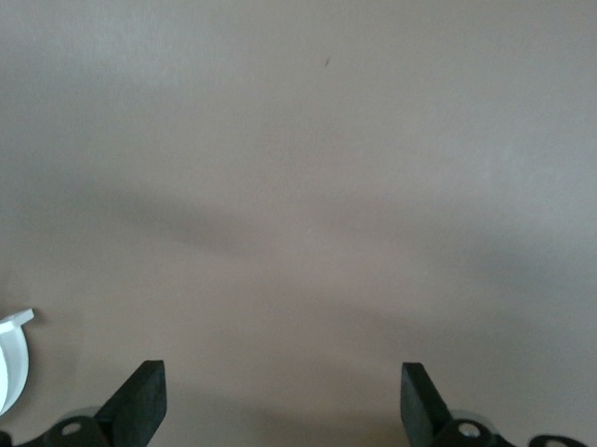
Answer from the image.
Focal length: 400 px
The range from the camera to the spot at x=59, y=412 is 351mm.
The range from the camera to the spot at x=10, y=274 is 322mm.
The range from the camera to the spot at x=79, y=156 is 300mm.
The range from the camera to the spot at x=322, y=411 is 349mm.
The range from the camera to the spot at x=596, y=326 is 328mm.
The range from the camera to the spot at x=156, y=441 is 357mm.
